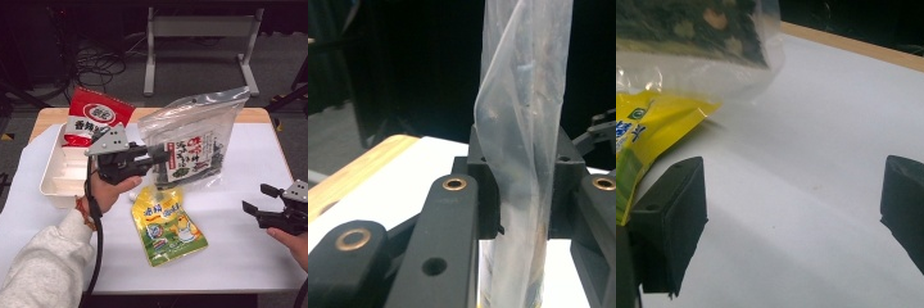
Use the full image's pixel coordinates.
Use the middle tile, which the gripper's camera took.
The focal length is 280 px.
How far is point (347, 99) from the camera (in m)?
2.479
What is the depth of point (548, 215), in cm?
8.7
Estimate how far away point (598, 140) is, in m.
0.343
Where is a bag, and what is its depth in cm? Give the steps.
Position in the image: (526, 128)
Edge pixels: (481, 148), (556, 156)
Span in pixels = sqrt((556 - 481)^2 + (156 - 148)^2) = 75 px
True span: about 2.3 cm
Distance = focal length * true span / span in pixels = 280 * 2.3 / 75 = 8.6 cm
